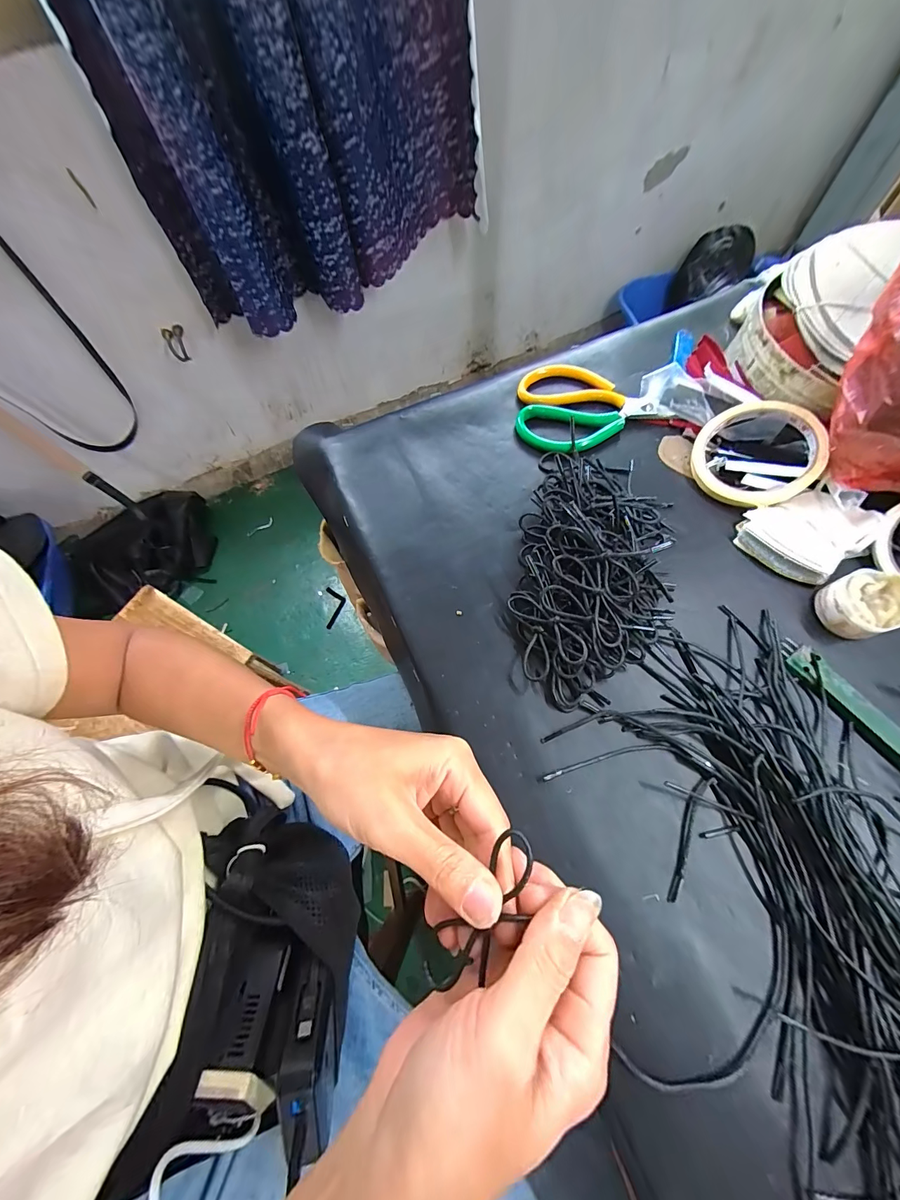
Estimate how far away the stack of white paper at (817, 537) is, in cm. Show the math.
Opposite edges: (752, 558), (882, 515)
Actual size ≈ 10.9 cm
Size in the image = √((882 − 752)² + (558 − 515)²) = 137 px
Focal length ≈ 390 px
Depth = focal length × actual size / size in the image = 390 × 10.9 / 137 = 31.0 cm
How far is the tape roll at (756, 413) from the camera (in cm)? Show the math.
Opposite edges: (689, 457), (829, 457)
Actual size ≈ 11.9 cm
Size in the image = 829 − 689 = 140 px
Depth = focal length × actual size / size in the image = 390 × 11.9 / 140 = 33.1 cm
